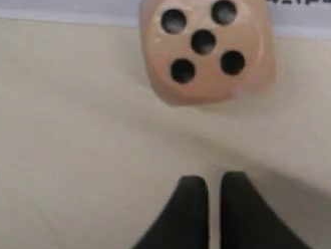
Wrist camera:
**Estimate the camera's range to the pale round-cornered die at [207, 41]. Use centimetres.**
The depth is 11.1 centimetres.

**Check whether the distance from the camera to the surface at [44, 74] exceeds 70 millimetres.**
Yep.

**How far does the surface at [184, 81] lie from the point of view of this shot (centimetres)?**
Depth: 11.2 centimetres.

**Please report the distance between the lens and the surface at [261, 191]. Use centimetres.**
Roughly 14.3 centimetres.

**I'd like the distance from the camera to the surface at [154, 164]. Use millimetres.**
I'd say 147 millimetres.

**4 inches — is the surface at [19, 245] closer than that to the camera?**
Nope.

